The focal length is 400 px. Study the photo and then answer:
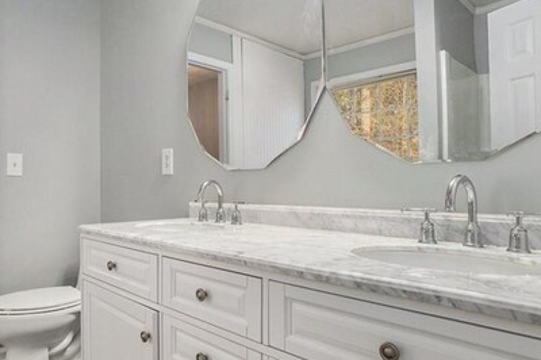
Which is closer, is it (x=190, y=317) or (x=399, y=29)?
(x=190, y=317)

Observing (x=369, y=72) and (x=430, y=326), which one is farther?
(x=369, y=72)

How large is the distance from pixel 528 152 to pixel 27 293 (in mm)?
2210

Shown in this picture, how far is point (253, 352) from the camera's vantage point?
2.95 feet

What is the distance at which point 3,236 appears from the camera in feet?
7.12

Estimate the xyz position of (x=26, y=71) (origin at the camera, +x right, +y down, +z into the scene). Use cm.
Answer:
(-147, -66, 230)

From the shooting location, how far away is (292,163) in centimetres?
159

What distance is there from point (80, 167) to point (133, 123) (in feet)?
1.74

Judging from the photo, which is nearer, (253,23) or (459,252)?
(459,252)

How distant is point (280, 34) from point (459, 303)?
50.6 inches

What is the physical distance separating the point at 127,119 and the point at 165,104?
410 millimetres

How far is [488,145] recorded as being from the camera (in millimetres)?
1156

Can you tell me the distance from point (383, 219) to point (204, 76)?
1.08m

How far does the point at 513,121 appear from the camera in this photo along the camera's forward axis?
3.69 feet

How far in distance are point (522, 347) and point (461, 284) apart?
0.35ft

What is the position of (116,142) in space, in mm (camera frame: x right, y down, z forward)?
(-981, -236, 2478)

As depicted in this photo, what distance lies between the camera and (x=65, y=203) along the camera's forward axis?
2459 millimetres

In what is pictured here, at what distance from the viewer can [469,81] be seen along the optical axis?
46.7 inches

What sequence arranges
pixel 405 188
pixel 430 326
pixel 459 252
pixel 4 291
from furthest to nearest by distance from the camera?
pixel 4 291 > pixel 405 188 > pixel 459 252 > pixel 430 326

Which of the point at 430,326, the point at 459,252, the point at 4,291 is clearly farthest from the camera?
the point at 4,291

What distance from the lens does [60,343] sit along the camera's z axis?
203cm

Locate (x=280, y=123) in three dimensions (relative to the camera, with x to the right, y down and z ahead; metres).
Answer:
(0.03, -0.22, 1.61)

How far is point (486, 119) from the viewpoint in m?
1.17
